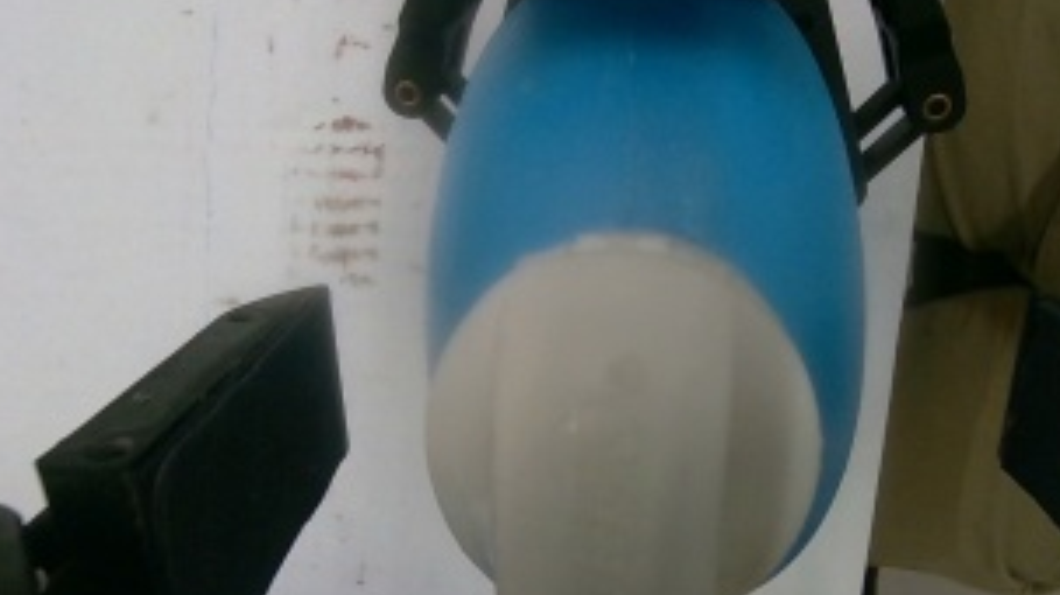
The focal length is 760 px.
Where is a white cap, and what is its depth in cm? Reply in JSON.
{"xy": [624, 425], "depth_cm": 5.3}
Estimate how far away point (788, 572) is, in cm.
32.9
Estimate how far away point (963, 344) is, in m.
0.43
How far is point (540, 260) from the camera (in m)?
0.06
